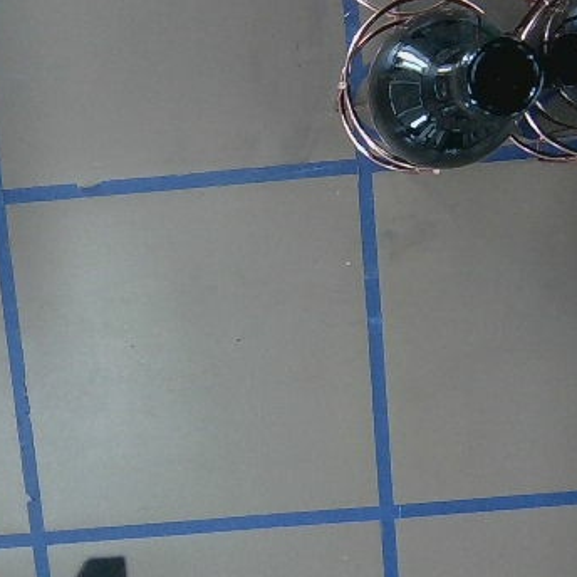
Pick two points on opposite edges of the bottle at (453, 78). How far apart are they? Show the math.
True span: about 6.9 cm
Edge pixels: (401, 156), (489, 25)
Span in the image = sqrt((489 - 401)^2 + (156 - 25)^2) = 158 px
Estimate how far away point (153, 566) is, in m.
0.544
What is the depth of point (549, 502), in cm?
53.4
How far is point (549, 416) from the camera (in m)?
0.526
